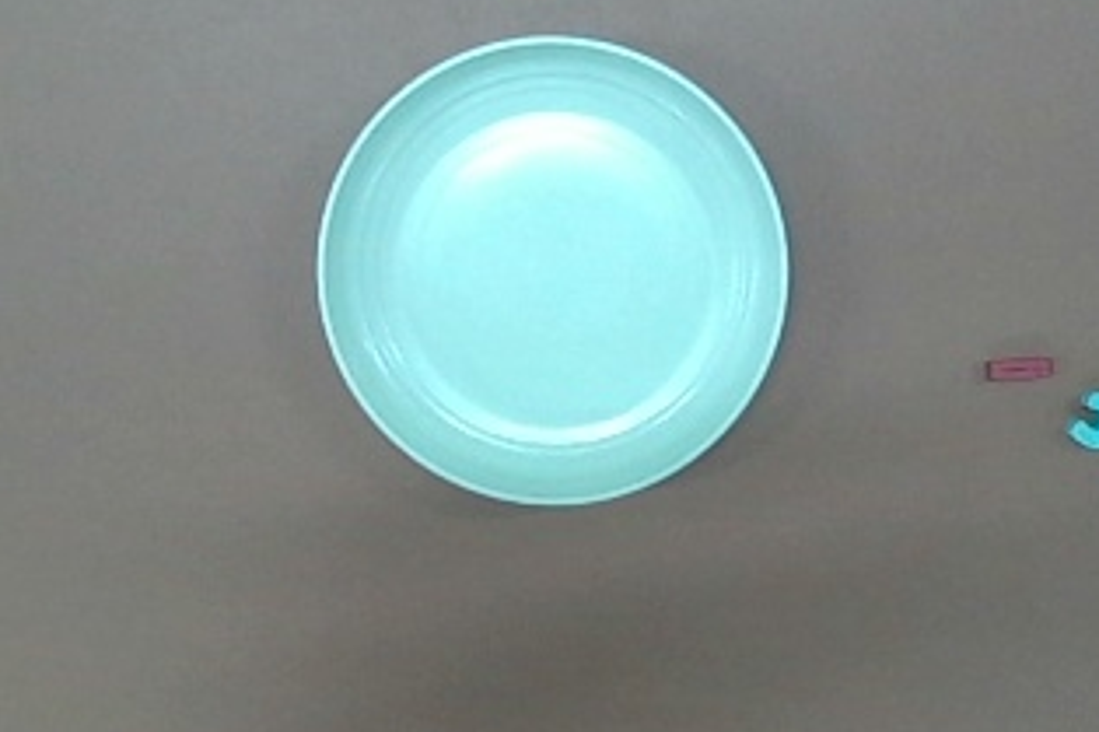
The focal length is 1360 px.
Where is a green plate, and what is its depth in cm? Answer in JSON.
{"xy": [551, 260], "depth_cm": 58.7}
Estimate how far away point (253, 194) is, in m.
0.590
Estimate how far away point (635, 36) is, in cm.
57.9
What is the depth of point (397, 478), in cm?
60.6
